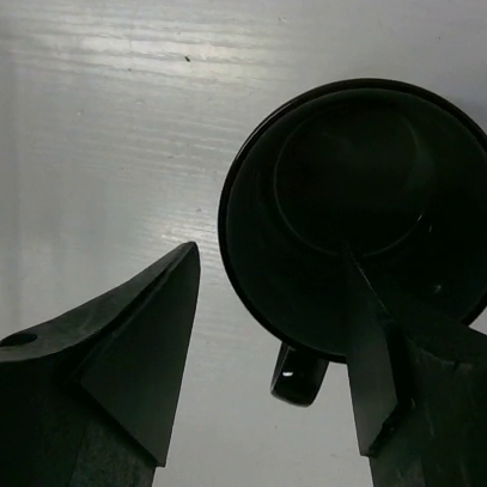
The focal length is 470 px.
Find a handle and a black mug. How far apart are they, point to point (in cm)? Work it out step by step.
Handle: at (297, 373), depth ≈ 17.1 cm
Black mug: at (370, 213), depth ≈ 22.5 cm
Difference in the image plane ≈ 6.7 cm
Depth difference = 22.5 − 17.1 = 5.4 cm
Total distance = √(difference in the image plane² + depth difference²) = √(6.7² + 5.4²) = 8.6 cm
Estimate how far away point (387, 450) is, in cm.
7.6
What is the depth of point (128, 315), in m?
0.088
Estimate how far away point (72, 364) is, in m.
0.063
